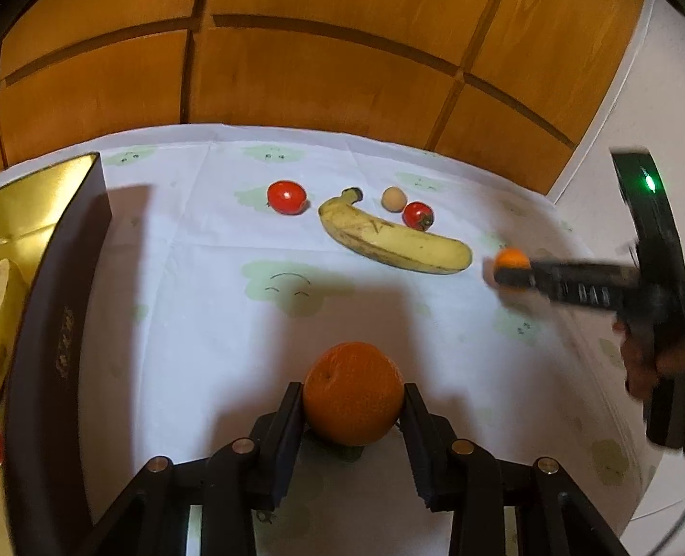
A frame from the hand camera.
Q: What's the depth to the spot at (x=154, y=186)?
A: 21.2 cm.
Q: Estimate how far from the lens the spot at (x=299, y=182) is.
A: 26.7 cm.
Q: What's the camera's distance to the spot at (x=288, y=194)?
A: 21.6 cm.
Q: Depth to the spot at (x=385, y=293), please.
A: 19.2 cm.
